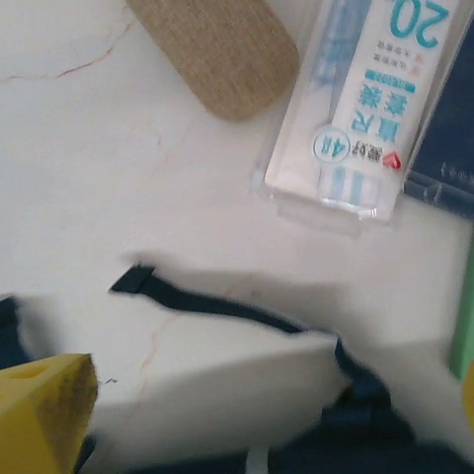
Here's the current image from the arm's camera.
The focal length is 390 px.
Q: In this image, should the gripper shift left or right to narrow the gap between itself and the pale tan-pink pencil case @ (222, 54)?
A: left
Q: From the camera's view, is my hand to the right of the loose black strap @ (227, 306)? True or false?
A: True.
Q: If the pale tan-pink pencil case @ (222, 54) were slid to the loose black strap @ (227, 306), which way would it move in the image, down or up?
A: down
